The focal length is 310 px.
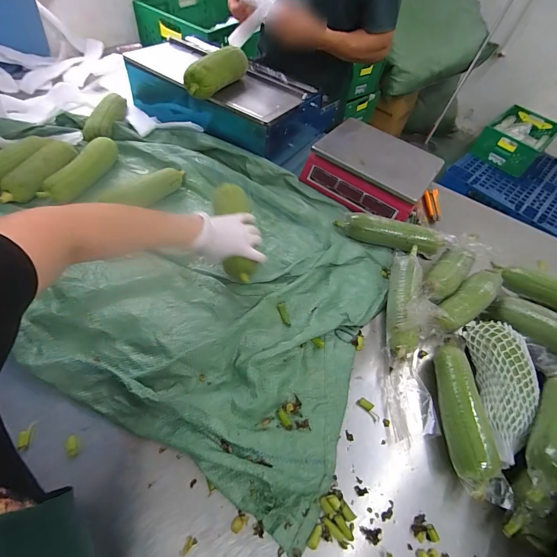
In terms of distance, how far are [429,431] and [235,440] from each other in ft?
0.942

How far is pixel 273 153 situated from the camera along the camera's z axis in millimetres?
843

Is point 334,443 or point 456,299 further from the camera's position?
point 456,299

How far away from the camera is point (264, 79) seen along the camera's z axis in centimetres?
85.0

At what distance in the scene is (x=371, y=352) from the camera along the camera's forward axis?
595mm

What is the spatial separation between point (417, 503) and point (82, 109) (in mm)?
1249

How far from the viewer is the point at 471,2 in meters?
1.757

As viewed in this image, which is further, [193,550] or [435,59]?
[435,59]

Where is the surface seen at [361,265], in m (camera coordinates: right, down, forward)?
(0.182, -0.029, 0.694)

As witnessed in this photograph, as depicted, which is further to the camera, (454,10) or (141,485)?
(454,10)

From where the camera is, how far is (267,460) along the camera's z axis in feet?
1.515

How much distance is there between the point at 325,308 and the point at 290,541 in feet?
1.173

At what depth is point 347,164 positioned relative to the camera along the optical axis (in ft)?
2.492

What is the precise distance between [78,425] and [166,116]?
0.841 m

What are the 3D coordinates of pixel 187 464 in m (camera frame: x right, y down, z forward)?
(-0.132, 0.271, 0.458)

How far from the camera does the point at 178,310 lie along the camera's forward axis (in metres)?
0.588

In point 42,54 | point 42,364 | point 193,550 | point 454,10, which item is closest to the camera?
point 193,550

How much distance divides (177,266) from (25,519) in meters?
0.481

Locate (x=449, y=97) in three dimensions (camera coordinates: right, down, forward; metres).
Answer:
(1.110, -1.174, 2.040)

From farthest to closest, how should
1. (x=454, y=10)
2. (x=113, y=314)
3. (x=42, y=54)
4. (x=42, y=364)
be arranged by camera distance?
(x=454, y=10) → (x=42, y=54) → (x=113, y=314) → (x=42, y=364)

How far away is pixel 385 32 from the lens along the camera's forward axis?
34.47 inches

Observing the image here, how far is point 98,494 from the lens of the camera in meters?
0.427

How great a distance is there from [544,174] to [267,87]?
210.2 centimetres
